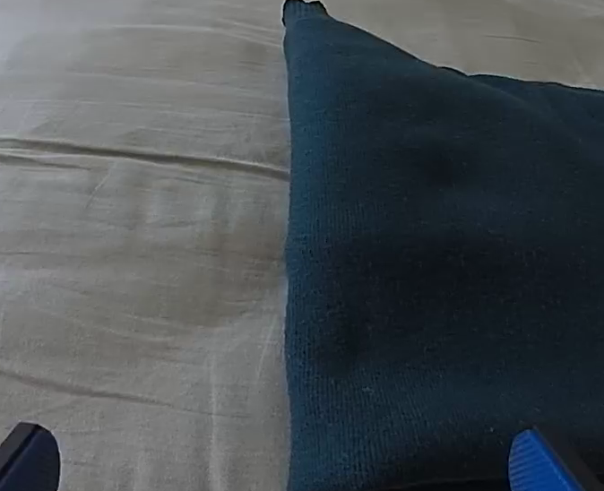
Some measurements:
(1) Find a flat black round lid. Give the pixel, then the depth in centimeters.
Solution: I can't find the flat black round lid in this picture.
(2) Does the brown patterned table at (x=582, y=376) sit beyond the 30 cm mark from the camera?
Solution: I'd need a view that shows the brown patterned table, and this one doesn't.
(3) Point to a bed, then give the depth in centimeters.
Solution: (x=12, y=201), 26 cm
